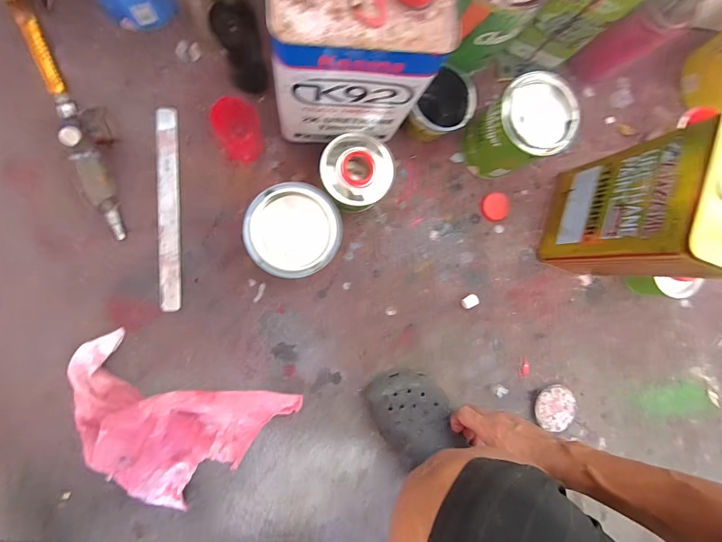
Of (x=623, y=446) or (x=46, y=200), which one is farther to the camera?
(x=623, y=446)

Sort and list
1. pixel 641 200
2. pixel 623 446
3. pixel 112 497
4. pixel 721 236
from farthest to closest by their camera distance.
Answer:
pixel 623 446
pixel 112 497
pixel 641 200
pixel 721 236

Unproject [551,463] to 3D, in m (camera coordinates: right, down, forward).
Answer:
(0.230, 0.232, 0.430)

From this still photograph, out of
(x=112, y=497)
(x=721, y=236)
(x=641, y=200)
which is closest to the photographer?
(x=721, y=236)

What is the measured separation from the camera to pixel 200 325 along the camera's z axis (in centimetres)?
52.5

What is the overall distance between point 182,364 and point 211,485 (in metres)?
0.181

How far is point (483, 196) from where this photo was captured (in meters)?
0.586

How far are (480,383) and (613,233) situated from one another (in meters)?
0.297

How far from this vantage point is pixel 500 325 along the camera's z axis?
0.600m

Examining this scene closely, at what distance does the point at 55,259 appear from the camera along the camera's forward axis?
1.605 feet

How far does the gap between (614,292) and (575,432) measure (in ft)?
0.840

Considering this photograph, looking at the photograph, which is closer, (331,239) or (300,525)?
(331,239)

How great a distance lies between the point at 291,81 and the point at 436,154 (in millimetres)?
297

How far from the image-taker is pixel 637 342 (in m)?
0.648

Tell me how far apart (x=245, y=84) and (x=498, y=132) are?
14.49 inches

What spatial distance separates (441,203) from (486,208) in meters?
0.075

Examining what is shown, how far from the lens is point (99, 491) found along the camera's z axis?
505 mm

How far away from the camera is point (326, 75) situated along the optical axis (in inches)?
13.82

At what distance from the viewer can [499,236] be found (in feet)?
1.970

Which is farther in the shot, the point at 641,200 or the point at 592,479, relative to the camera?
the point at 641,200

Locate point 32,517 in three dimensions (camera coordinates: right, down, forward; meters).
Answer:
(-0.447, 0.335, 0.487)

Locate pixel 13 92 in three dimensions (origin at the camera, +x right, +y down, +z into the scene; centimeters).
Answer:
(-45.4, -23.3, 46.7)

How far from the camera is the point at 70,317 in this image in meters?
0.493
